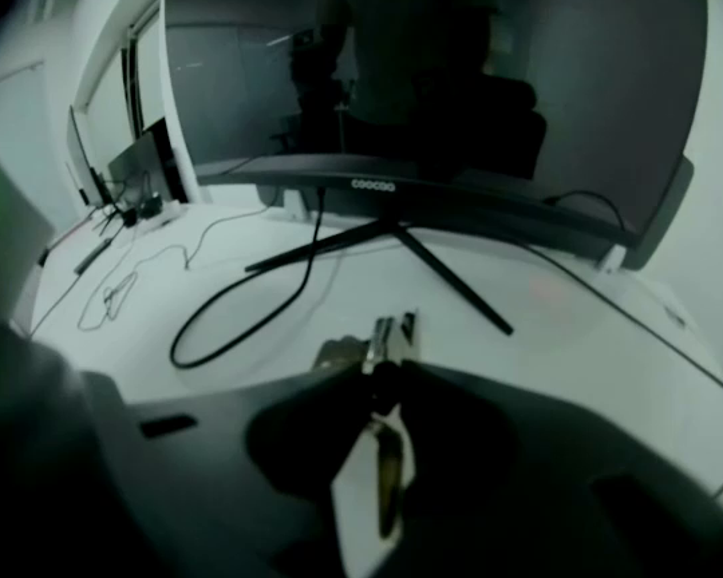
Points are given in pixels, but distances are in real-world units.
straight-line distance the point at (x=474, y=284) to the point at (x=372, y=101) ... 22.3 cm
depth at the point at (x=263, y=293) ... 23.3 cm
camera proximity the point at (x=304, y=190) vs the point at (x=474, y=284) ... the point at (x=474, y=284)
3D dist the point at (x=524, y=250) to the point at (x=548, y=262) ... 4.5 cm
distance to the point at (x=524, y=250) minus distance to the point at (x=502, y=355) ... 10.3 cm
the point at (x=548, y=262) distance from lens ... 24.2 cm
